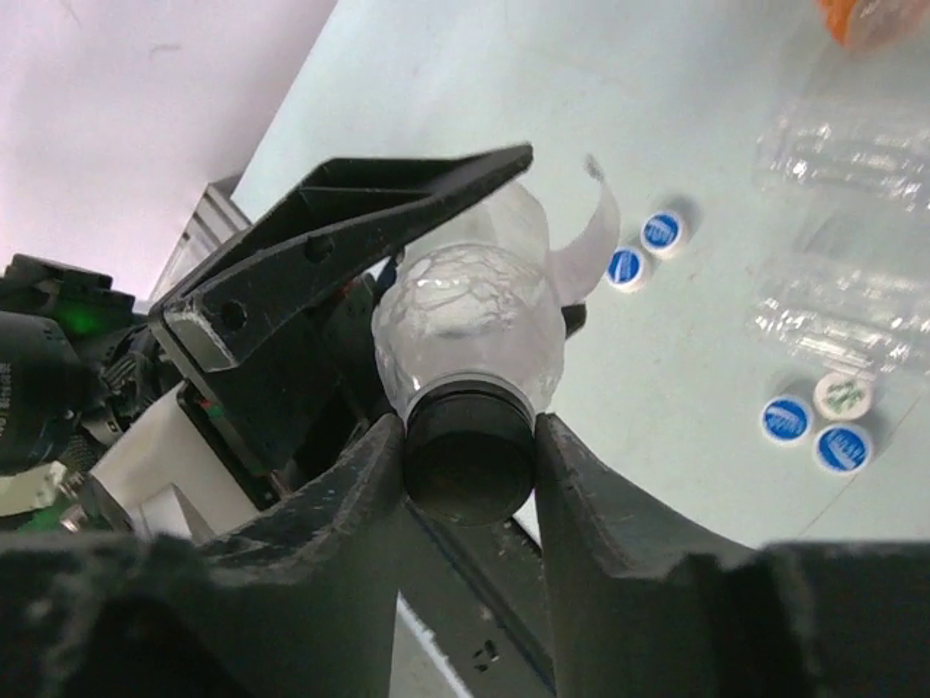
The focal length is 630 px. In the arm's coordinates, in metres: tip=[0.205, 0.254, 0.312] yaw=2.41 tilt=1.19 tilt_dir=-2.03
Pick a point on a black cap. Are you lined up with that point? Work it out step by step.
Black cap: pixel (470, 454)
Where the gripper would land if lowered vertically: (470, 425)
Error right in the image ≈ 0.010 m
Error up in the image ≈ -0.008 m
Image right, in the arm's axes = (cos(yaw), sin(yaw)) = (cos(2.41), sin(2.41)) = (-0.744, 0.668)
Image up, in the arm's axes = (-sin(yaw), cos(yaw)) = (-0.668, -0.744)
Move = error right × image right + error up × image up = 0.010 × (-0.744, 0.668) + (-0.008) × (-0.668, -0.744) = (-0.002, 0.013) m
New position = tip + move = (0.205, 0.254) + (-0.002, 0.013) = (0.203, 0.267) m
Length of the move = √((-0.002)² + 0.013²) = 0.013 m
Lined up (within 0.02 m)? 0.013 < 0.02, so yes
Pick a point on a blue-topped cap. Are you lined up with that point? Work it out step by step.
Blue-topped cap: pixel (842, 442)
Where the gripper would land if lowered vertically: (470, 425)
Error right in the image ≈ 0.056 m
Error up in the image ≈ 0.009 m (measured in the arm's xy plane; from this camera angle, the point appears below the landing spot)
Image right, in the arm's axes = (cos(yaw), sin(yaw)) = (cos(2.41), sin(2.41)) = (-0.744, 0.668)
Image up, in the arm's axes = (-sin(yaw), cos(yaw)) = (-0.668, -0.744)
Move = error right × image right + error up × image up = 0.056 × (-0.744, 0.668) + 0.009 × (-0.668, -0.744) = (-0.048, 0.031) m
New position = tip + move = (0.205, 0.254) + (-0.048, 0.031) = (0.157, 0.285) m
Length of the move = √((-0.048)² + 0.031²) = 0.057 m
Lined up (within 0.02 m)? 0.057 ≥ 0.02, so no
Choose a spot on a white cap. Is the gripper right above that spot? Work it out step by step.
White cap: pixel (842, 391)
Where the gripper would land if lowered vertically: (470, 425)
Error right in the image ≈ 0.059 m
Error up in the image ≈ 0.038 m
Image right, in the arm's axes = (cos(yaw), sin(yaw)) = (cos(2.41), sin(2.41)) = (-0.744, 0.668)
Image up, in the arm's axes = (-sin(yaw), cos(yaw)) = (-0.668, -0.744)
Move = error right × image right + error up × image up = 0.059 × (-0.744, 0.668) + 0.038 × (-0.668, -0.744) = (-0.069, 0.011) m
New position = tip + move = (0.205, 0.254) + (-0.069, 0.011) = (0.136, 0.265) m
Length of the move = √((-0.069)² + 0.011²) = 0.070 m
Lined up (within 0.02 m)? 0.070 ≥ 0.02, so no
